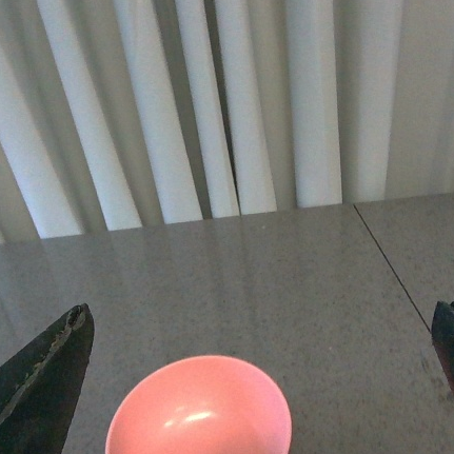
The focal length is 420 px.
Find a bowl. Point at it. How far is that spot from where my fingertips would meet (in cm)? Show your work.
Where the fingertips would meet: pixel (248, 313), depth ≈ 10.0 cm
Bowl: pixel (206, 411), depth ≈ 36.5 cm
Forward = object depth − fingertip depth = 36.5 − 10.0 = 26.5 cm
Right of the fingertips ≈ -1.5 cm
Down from the fingertips ≈ 14.6 cm
Distance = √(forward² + right² + down²) = √(26.5² + (-1.5)² + 14.6²) = 30.3 cm
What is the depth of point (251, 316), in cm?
47.9
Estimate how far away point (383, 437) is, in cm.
32.9
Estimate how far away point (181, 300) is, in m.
0.523
